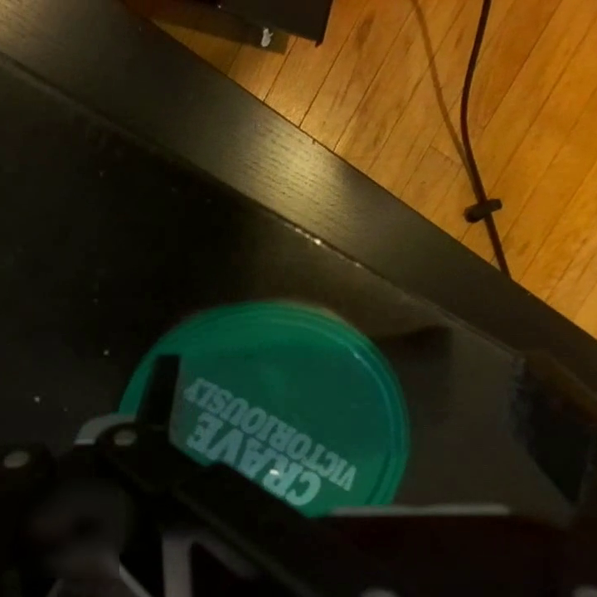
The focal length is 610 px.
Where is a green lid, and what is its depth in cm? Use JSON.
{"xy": [288, 405], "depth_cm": 17.7}
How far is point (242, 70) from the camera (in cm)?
87.2
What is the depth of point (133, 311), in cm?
17.1
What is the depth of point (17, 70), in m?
0.15
